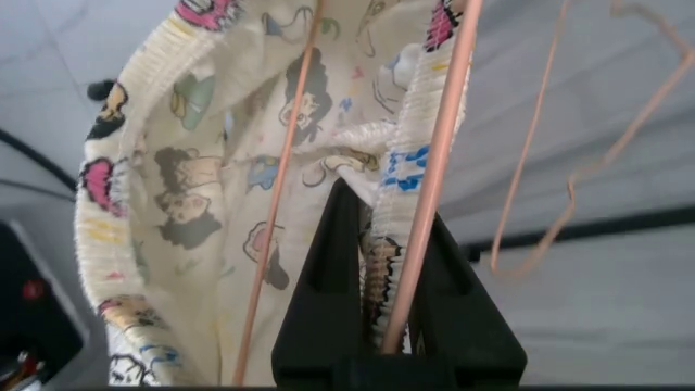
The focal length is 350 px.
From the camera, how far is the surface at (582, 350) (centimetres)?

About 110.2 centimetres.

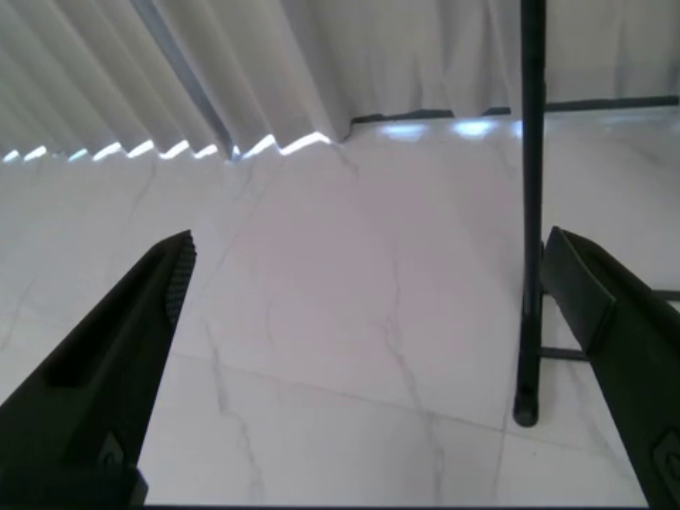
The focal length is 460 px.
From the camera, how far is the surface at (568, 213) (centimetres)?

About 103.6 centimetres.

